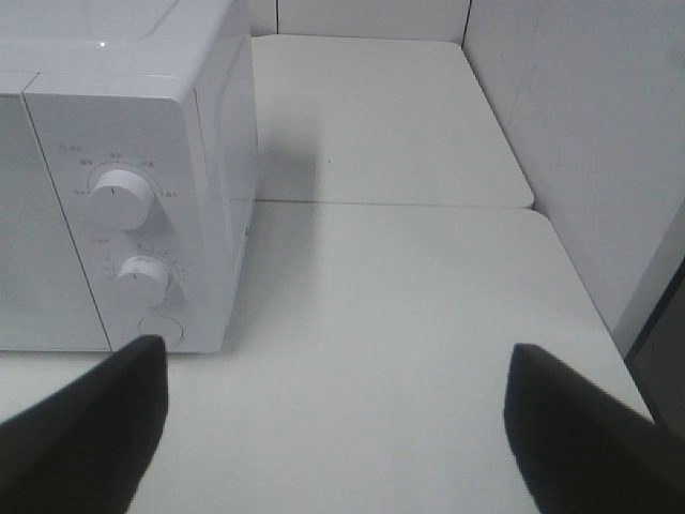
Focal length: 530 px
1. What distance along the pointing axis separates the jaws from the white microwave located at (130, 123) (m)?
0.234
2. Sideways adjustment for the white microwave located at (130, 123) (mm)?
left: 125
